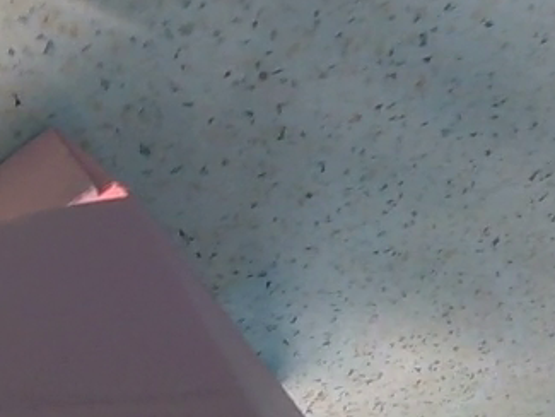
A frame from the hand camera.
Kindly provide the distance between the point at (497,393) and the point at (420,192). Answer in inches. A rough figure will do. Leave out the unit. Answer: 6
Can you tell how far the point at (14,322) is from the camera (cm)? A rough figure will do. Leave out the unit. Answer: 9
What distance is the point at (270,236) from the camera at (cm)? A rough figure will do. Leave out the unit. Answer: 23
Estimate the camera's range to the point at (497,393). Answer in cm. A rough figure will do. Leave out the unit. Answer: 36
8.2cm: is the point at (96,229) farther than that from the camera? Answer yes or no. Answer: yes
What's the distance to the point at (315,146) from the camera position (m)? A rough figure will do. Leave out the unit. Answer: 0.22
